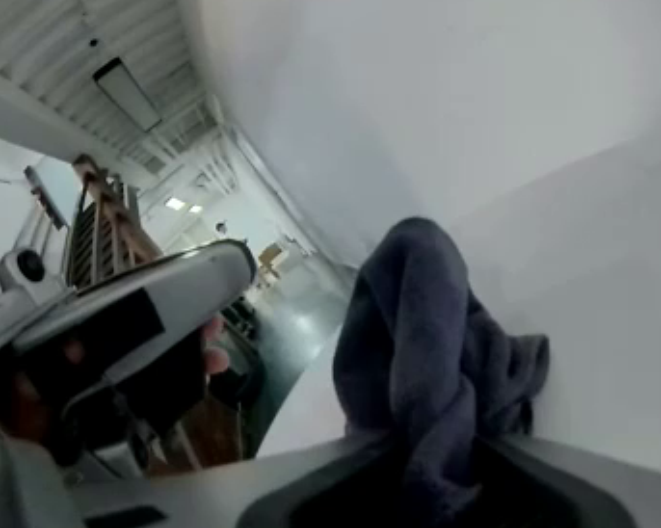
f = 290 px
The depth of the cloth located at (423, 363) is 96 mm.
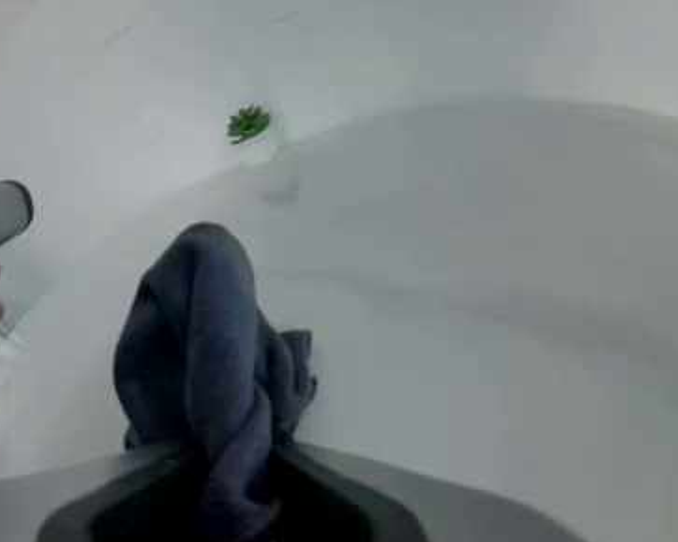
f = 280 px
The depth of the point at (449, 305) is 167 mm.
